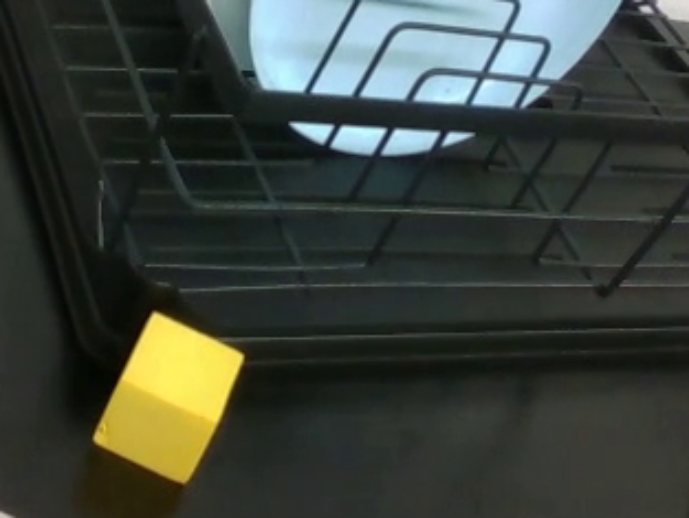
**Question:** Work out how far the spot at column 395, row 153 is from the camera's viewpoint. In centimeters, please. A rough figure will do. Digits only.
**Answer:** 64

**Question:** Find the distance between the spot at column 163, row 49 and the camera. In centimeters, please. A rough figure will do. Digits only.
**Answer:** 63

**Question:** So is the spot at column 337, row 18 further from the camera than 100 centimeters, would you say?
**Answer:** Nope.

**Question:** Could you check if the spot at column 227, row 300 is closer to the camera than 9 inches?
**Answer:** Nope.

